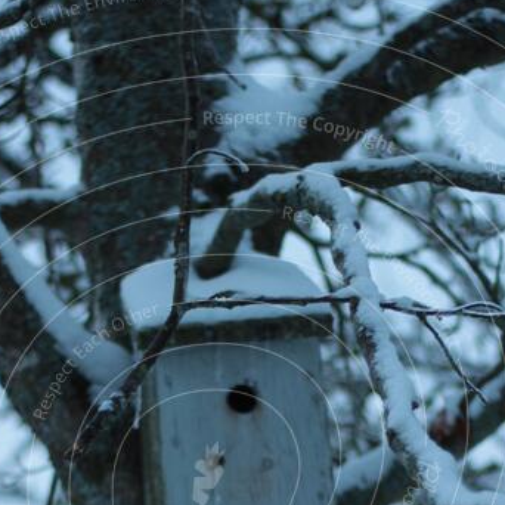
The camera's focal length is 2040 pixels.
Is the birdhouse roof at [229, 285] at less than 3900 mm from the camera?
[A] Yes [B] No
A
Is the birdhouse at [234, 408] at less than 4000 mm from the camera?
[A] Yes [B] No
A
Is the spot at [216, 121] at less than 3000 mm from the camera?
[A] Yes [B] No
A
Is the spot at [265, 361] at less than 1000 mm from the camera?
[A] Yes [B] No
B
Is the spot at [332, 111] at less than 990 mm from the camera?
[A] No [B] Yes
A
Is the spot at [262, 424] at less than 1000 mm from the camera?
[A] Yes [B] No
B
